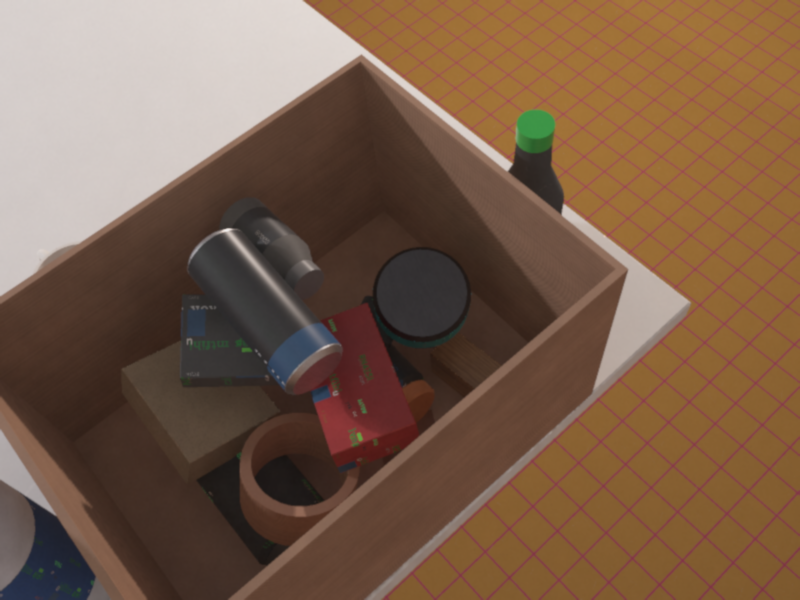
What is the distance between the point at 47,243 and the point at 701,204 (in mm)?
1257

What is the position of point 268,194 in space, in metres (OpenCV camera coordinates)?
(-0.117, -0.094, 0.760)

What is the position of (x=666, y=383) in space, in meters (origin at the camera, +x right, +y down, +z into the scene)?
(0.474, 0.149, 1.514)

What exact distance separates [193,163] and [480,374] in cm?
43.2

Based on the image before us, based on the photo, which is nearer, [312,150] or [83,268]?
[83,268]

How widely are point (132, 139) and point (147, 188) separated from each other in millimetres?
79

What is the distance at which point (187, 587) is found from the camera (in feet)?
2.398

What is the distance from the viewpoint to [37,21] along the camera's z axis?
3.652 feet

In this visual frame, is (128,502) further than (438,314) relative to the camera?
Yes

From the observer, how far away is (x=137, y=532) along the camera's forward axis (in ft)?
2.488

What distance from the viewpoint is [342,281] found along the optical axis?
87.3 cm

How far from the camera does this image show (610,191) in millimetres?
1732

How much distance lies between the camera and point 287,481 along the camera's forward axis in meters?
0.702

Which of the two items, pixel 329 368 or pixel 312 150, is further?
pixel 312 150

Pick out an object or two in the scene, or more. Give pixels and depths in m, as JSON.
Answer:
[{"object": "bottle", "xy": [275, 244], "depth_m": 0.677}, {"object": "box", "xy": [193, 413], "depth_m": 0.684}]

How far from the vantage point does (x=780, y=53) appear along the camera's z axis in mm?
1882

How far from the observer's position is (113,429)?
31.90 inches
